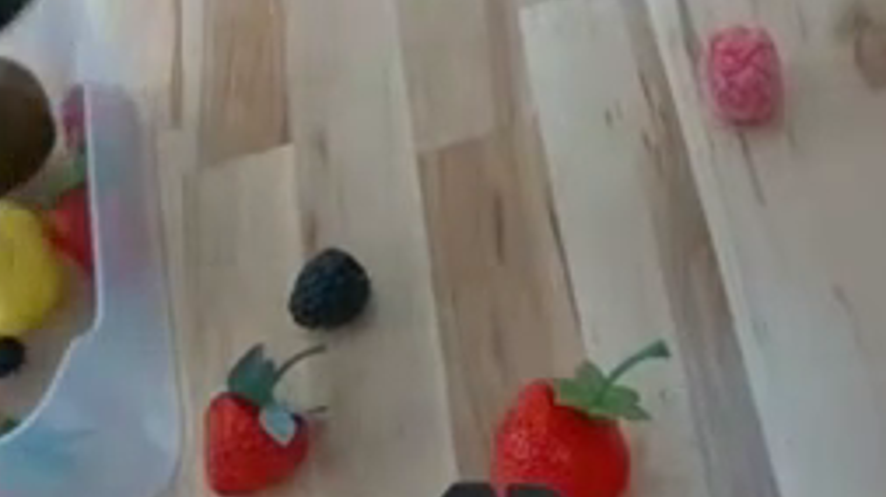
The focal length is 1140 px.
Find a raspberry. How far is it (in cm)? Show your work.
Position in the image: (744, 54)
Edges: (744, 26), (744, 124)
Size in pixels = 124 − 26 = 98 px
Real size ≈ 3.0 cm
Depth = focal length × real size ÷ size in pixels = 1140 × 3.0 ÷ 98 = 34.9 cm
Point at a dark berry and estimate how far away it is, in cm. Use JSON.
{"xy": [330, 288], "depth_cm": 35.2}
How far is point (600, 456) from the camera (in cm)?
29.4
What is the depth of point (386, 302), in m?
0.366
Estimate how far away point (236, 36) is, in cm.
43.7
